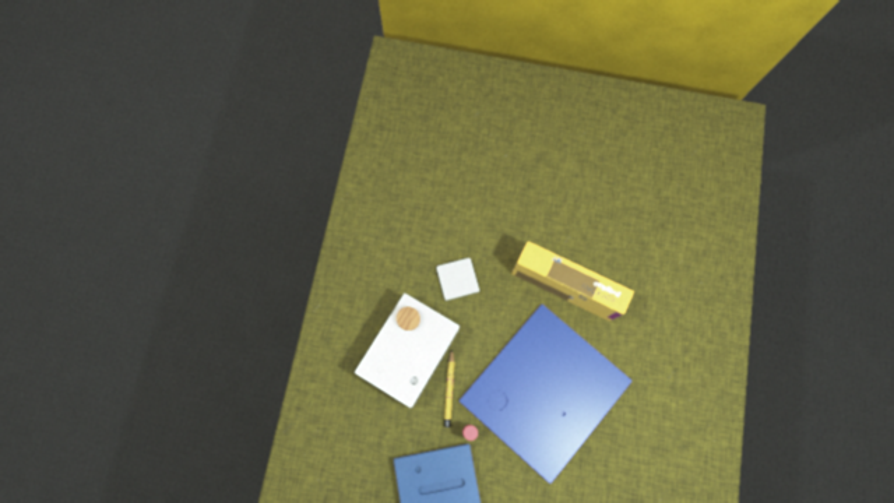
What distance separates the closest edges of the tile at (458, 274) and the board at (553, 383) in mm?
93
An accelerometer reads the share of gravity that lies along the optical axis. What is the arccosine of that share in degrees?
14
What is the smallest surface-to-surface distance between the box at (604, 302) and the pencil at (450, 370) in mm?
161
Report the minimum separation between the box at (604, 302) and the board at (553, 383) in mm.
25
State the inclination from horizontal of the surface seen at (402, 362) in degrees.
0
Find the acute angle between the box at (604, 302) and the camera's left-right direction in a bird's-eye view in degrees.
26
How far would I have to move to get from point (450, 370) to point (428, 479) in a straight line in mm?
168
